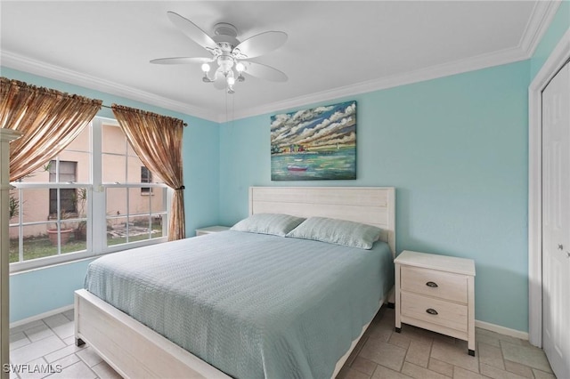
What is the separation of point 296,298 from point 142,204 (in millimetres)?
2772

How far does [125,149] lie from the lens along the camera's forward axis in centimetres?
321

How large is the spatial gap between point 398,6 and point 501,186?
66.7 inches

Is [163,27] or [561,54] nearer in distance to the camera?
[561,54]

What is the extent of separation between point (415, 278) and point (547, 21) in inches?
78.2

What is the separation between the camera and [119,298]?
1769 millimetres

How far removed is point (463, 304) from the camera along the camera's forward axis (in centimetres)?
200

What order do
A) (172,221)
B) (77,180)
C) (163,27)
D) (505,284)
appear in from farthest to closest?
(172,221) → (77,180) → (505,284) → (163,27)

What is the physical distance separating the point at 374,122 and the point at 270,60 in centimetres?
129

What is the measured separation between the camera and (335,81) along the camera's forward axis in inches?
111

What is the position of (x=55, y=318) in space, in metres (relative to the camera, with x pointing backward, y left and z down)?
(-2.49, 2.17, 1.23)

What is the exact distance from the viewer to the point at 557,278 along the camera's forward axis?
1733mm

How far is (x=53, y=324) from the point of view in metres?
2.39

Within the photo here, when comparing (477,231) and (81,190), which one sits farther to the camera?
(81,190)

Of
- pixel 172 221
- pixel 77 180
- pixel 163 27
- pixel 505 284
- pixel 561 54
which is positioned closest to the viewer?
pixel 561 54

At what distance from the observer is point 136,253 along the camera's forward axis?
2.20 m

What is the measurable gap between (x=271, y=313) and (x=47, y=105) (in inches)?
108

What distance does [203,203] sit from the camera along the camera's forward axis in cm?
398

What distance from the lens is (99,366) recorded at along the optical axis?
1844 mm

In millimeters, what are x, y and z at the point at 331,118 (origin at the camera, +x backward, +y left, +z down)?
(-3098, -550, -833)

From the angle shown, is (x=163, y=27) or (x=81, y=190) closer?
(x=163, y=27)

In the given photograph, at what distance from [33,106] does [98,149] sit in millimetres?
675

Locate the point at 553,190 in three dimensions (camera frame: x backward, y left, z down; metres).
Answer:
(-1.79, -1.82, 0.01)
